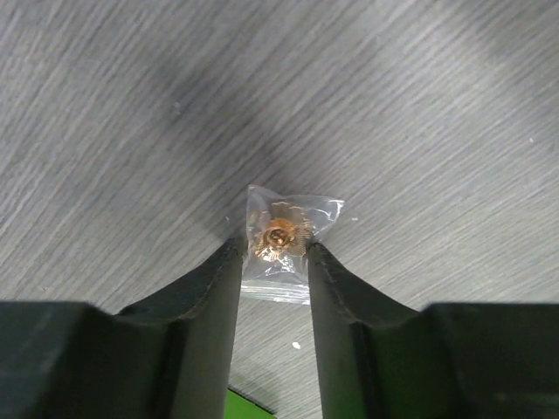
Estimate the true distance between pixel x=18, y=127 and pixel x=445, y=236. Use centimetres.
17.5
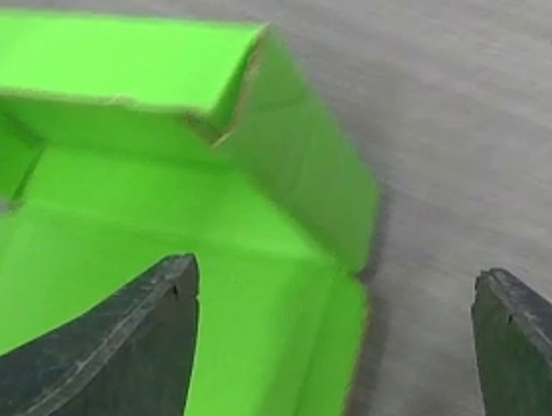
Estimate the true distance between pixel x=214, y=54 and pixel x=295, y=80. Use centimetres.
2.3
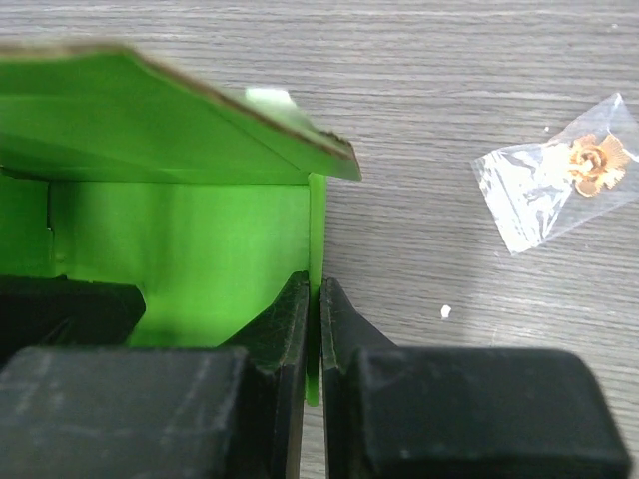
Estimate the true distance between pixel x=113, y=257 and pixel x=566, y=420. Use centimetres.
17.8
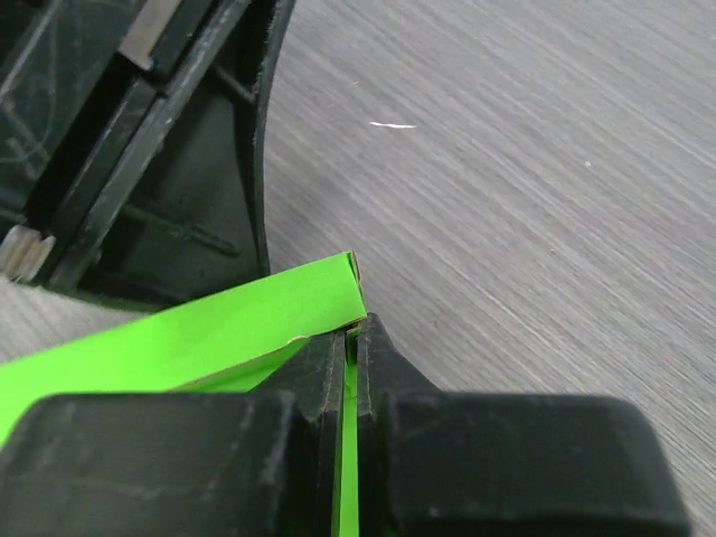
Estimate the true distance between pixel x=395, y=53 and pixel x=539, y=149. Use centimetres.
10.4
